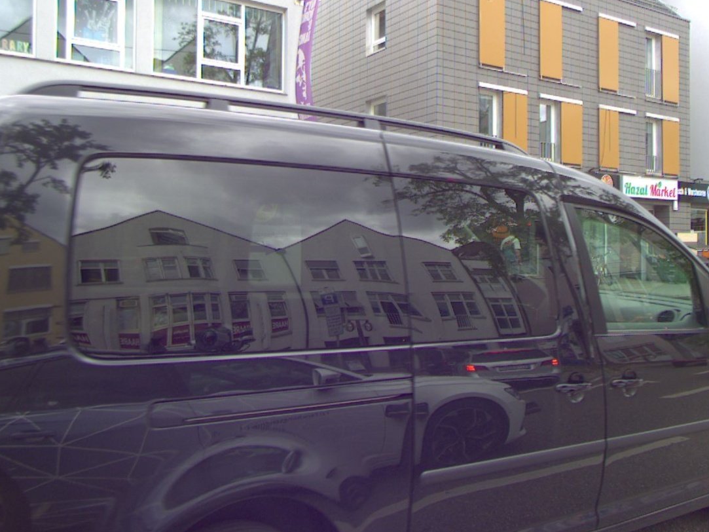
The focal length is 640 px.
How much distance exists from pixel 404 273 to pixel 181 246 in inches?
41.3

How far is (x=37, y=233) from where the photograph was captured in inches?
60.3

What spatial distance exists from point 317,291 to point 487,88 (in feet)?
55.0

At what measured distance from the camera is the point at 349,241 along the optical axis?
2.99 m

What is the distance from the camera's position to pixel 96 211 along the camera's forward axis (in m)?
1.63

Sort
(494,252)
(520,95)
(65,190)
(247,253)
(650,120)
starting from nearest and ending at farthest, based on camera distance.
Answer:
(65,190), (247,253), (494,252), (520,95), (650,120)

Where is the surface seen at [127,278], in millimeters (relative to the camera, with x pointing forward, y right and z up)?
(3140, -1123, -56)

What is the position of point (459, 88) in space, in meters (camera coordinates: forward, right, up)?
(17.36, 2.81, 4.64)

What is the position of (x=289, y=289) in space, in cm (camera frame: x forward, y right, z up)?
(291, -30, -10)

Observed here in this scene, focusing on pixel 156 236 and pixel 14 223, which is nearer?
pixel 14 223

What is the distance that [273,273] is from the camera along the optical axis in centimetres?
302

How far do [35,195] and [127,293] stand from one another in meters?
1.37

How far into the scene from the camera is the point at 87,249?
62.3 inches

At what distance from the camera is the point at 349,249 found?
2.65m

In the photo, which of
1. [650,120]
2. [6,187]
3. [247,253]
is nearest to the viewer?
[6,187]

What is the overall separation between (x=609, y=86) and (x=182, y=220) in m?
21.7

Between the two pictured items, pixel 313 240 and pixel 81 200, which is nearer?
pixel 81 200

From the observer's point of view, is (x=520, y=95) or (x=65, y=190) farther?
(x=520, y=95)

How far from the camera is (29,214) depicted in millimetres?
1559

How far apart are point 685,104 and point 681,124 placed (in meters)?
3.36

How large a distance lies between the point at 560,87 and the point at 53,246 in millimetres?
20098

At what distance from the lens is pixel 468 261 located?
2.34 metres

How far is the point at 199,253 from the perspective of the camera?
5.72 ft
